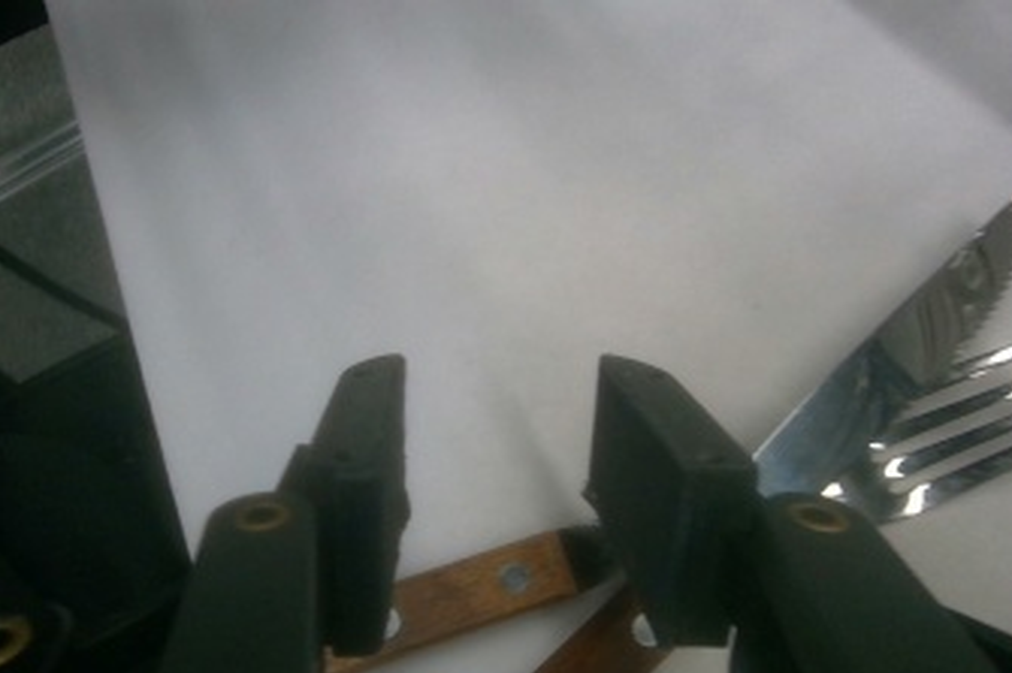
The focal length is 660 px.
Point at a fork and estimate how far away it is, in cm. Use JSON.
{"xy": [947, 448], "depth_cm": 12.7}
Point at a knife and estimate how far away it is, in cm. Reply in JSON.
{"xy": [895, 363], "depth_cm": 12.7}
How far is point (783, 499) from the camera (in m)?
0.071
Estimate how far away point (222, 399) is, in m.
0.165
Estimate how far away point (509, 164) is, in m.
0.174
